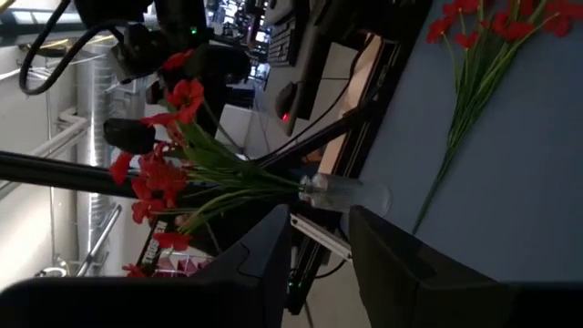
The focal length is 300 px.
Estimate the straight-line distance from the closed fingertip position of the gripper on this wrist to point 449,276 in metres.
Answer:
0.055

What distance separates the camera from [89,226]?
4313 mm

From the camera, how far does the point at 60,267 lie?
4181 millimetres

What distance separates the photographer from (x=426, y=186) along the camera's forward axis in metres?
0.374

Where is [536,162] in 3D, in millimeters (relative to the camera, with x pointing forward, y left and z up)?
(255, -210, 3)

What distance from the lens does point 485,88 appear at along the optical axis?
1.007 feet

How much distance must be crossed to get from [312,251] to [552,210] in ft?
1.497

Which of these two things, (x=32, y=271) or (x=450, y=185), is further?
(x=32, y=271)

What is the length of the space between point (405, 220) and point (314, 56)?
53.5 centimetres

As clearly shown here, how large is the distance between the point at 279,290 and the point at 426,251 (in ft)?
0.123

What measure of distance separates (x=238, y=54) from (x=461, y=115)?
0.831 feet

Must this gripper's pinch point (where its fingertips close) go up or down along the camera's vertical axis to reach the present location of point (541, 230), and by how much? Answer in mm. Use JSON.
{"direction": "down", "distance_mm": 35}

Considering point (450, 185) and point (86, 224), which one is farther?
point (86, 224)

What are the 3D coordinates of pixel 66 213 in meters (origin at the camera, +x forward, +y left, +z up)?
(4.071, 3.148, -0.661)

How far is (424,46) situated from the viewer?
429 millimetres

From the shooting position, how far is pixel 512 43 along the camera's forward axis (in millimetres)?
283

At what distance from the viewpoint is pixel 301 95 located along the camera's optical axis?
2.641 feet

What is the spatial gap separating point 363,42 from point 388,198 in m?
0.319

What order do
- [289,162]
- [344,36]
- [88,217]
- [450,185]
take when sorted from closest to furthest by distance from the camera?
1. [450,185]
2. [344,36]
3. [289,162]
4. [88,217]

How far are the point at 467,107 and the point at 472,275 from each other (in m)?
0.315

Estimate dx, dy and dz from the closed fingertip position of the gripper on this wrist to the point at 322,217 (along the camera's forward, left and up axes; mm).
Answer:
(452, -43, -78)

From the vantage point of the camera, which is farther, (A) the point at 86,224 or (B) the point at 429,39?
(A) the point at 86,224

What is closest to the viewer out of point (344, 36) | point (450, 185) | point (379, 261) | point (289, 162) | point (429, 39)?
point (379, 261)

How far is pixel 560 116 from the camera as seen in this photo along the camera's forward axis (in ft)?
0.799

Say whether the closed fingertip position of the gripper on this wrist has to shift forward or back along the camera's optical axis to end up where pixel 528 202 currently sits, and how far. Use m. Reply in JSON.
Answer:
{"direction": "forward", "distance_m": 0.145}

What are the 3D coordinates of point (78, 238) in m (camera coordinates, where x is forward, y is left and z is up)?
(4.361, 3.182, -1.072)

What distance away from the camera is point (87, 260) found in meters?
4.260
